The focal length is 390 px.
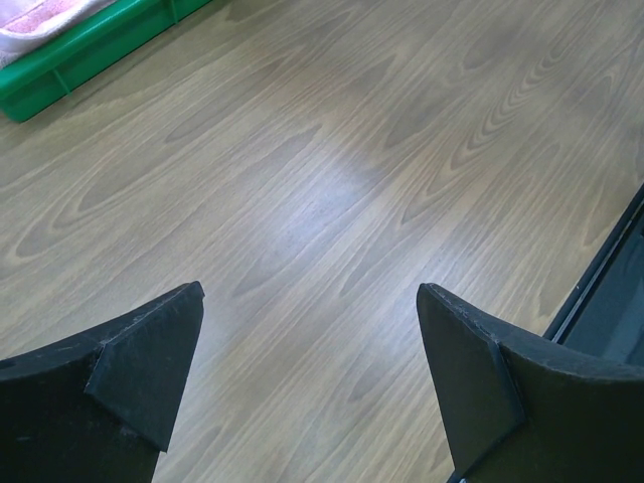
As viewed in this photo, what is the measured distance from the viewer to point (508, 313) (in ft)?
1.298

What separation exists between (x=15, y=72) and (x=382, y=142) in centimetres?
31.8

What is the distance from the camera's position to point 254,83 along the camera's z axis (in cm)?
40.0

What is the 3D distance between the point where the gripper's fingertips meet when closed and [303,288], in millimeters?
208

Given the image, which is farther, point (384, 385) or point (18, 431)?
point (384, 385)

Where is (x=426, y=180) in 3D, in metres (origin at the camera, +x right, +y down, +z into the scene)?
(0.107, -0.070, 0.414)

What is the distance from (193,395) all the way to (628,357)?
0.435 meters

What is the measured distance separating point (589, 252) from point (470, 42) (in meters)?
0.286

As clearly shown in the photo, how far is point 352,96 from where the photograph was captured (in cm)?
42.2

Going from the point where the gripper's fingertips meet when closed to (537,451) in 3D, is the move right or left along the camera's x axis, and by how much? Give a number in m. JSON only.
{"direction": "right", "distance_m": 0.044}

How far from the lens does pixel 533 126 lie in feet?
1.534

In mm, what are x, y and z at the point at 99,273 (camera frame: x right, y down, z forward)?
(-186, 21, 322)

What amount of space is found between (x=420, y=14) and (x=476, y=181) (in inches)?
8.76

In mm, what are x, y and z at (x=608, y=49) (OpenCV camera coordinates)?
(388, -270, 534)

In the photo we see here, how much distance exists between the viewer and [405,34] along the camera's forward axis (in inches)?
18.14

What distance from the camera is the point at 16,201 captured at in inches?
12.71

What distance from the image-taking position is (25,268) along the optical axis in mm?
311

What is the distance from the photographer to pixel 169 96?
376 millimetres

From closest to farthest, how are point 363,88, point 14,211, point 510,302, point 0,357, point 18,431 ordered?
point 18,431
point 0,357
point 14,211
point 510,302
point 363,88

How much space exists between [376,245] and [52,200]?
28.8 centimetres

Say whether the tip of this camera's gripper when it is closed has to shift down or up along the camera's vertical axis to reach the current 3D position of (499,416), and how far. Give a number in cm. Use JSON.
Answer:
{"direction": "down", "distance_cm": 2.0}

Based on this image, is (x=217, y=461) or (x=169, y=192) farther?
(x=169, y=192)

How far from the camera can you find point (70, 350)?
8.4 centimetres

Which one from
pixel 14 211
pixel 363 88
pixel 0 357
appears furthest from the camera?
pixel 363 88

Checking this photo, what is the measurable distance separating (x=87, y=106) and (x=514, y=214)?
44.1 centimetres

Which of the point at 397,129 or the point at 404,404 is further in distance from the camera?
the point at 397,129

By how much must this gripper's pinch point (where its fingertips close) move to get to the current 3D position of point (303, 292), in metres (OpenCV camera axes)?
(-0.014, 0.024, 0.206)
